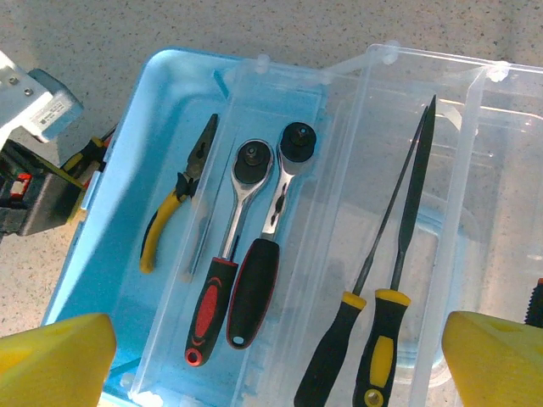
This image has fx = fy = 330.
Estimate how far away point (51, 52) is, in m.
0.385
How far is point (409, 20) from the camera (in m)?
0.327
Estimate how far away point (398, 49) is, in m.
0.182
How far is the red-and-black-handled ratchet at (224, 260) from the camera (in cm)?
20.9
